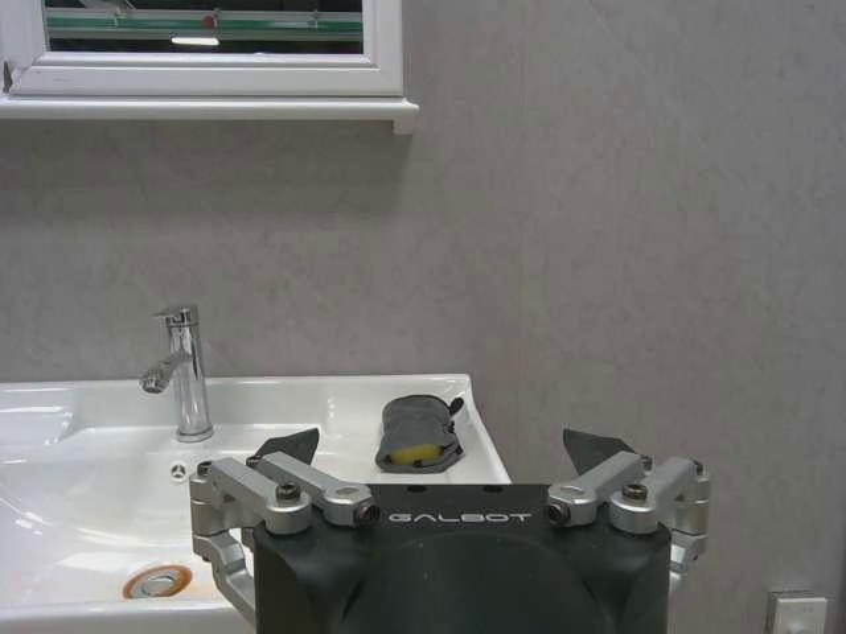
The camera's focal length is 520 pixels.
Prompt: Give your best guess for how wide the small cloth towel at pixel 415,422 is.
(A) 0.166 meters
(B) 0.089 meters
(C) 0.048 meters
(D) 0.311 meters
Response: (B) 0.089 meters

Prompt: Guess how far the small cloth towel at pixel 415,422 is from the lens.
(A) 1.050 meters
(B) 0.654 meters
Response: (B) 0.654 meters

Prompt: What's the camera's distance to the washbasin at pixel 95,468?
(A) 1.357 meters
(B) 0.337 meters
(C) 0.676 meters
Response: (C) 0.676 meters

Prompt: What's the length of the vector from the washbasin at pixel 95,468 to the chrome tap at pixel 180,366?
(A) 0.171 meters
(B) 0.297 meters
(C) 0.098 meters
Response: (A) 0.171 meters

